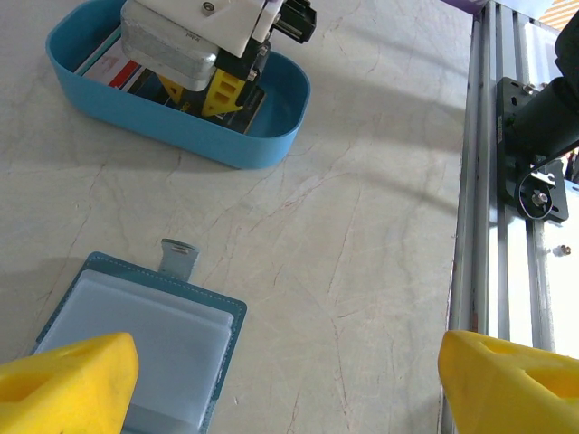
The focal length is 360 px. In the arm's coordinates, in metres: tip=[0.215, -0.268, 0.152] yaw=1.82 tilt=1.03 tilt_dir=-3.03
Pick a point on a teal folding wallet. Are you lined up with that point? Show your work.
Teal folding wallet: at (154, 344)
Where the gripper would land, going straight down: (233, 399)
Offset right in the image ≈ -0.048 m
Offset up in the image ≈ 0.027 m
Image right, in the arm's axes = (cos(yaw), sin(yaw)) = (cos(1.82), sin(1.82)) = (-0.247, 0.969)
Image up, in the arm's axes = (-sin(yaw), cos(yaw)) = (-0.969, -0.247)
Move = offset right × image right + offset up × image up = -0.048 × (-0.247, 0.969) + 0.027 × (-0.969, -0.247) = (-0.014, -0.053) m
New position = tip + move = (0.215, -0.268) + (-0.014, -0.053) = (0.201, -0.321) m
Distance to move = √((-0.014)² + (-0.053)²) = 0.055 m
Lined up (within 0.02 m)? 0.055 ≥ 0.02, so no
